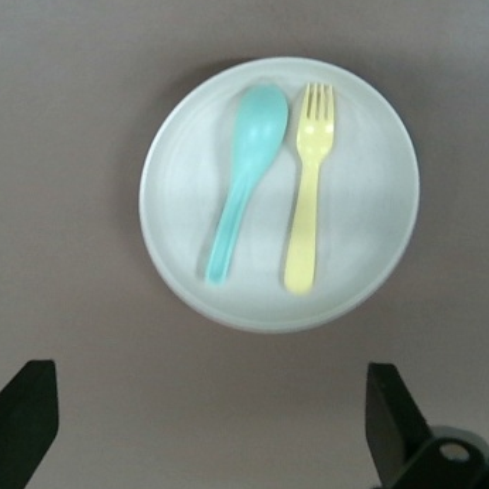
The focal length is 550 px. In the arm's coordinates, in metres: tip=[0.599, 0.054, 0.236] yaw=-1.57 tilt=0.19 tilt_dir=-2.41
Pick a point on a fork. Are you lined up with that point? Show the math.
Fork: at (318, 109)
Going straight down, the gripper lands at: (188, 208)
Gap right in the picture ~ 0.092 m
Gap up in the picture ~ 0.068 m
Picture right, in the arm's axes = (cos(yaw), sin(yaw)) = (cos(-1.57), sin(-1.57)) = (0.001, -1.000)
Picture up, in the arm's axes = (-sin(yaw), cos(yaw)) = (1.000, 0.001)
Move = gap right * picture right + gap up * picture up = 0.092 * (0.001, -1.000) + 0.068 * (1.000, 0.001) = (0.068, -0.092) m
Goal = tip + move = (0.599, 0.054) + (0.068, -0.092) = (0.667, -0.038) m
Length of the move = sqrt(0.068**2 + (-0.092)**2) = 0.114 m
Lined up (within 0.02 m)? 0.114 >= 0.02, so no
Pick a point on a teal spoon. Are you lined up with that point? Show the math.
Teal spoon: at (262, 118)
Going straight down, the gripper lands at: (188, 208)
Gap right in the picture ~ 0.051 m
Gap up in the picture ~ 0.064 m
Picture right, in the arm's axes = (cos(yaw), sin(yaw)) = (cos(-1.57), sin(-1.57)) = (0.001, -1.000)
Picture up, in the arm's axes = (-sin(yaw), cos(yaw)) = (1.000, 0.001)
Move = gap right * picture right + gap up * picture up = 0.051 * (0.001, -1.000) + 0.064 * (1.000, 0.001) = (0.064, -0.051) m
Goal = tip + move = (0.599, 0.054) + (0.064, -0.051) = (0.663, 0.003) m
Length of the move = sqrt(0.064**2 + (-0.051)**2) = 0.082 m
Lined up (within 0.02 m)? 0.082 >= 0.02, so no
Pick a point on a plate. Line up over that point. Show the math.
Plate: at (369, 174)
Going straight down, the gripper lands at: (188, 208)
Gap right in the picture ~ 0.132 m
Gap up in the picture ~ 0.019 m
Picture right, in the arm's axes = (cos(yaw), sin(yaw)) = (cos(-1.57), sin(-1.57)) = (0.001, -1.000)
Picture up, in the arm's axes = (-sin(yaw), cos(yaw)) = (1.000, 0.001)
Move = gap right * picture right + gap up * picture up = 0.132 * (0.001, -1.000) + 0.019 * (1.000, 0.001) = (0.019, -0.132) m
Goal = tip + move = (0.599, 0.054) + (0.019, -0.132) = (0.618, -0.078) m
Length of the move = sqrt(0.019**2 + (-0.132)**2) = 0.133 m
Lined up before the move (within 0.02 m)? 0.133 >= 0.02, so no
